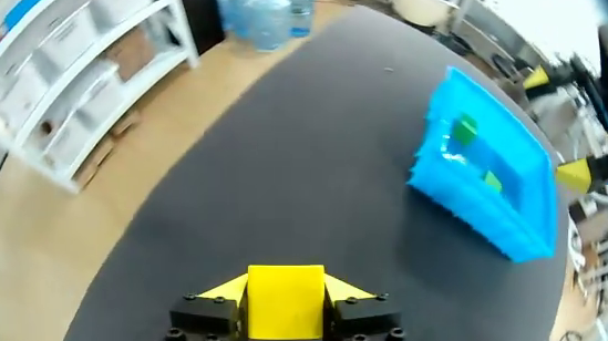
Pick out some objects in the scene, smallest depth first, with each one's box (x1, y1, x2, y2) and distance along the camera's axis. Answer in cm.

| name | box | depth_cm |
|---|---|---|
| green block | [452, 120, 477, 145] | 23.0 |
| white storage bin | [78, 61, 124, 125] | 83.6 |
| cardboard box | [103, 27, 156, 82] | 93.0 |
| white shelf | [60, 46, 188, 179] | 109.9 |

